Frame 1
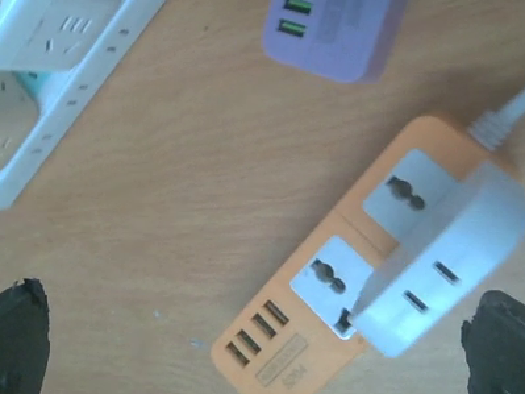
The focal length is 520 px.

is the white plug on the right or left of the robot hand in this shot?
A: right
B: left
A

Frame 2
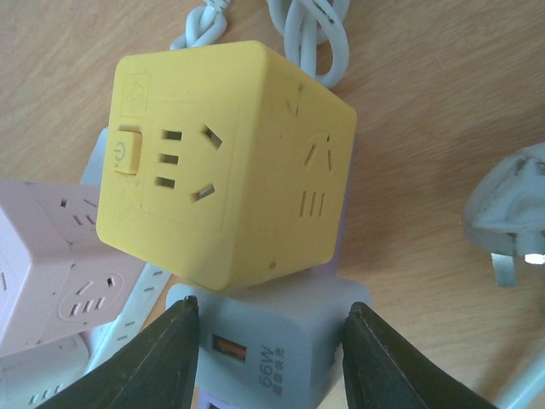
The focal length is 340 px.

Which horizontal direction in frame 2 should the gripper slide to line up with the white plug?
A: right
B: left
A

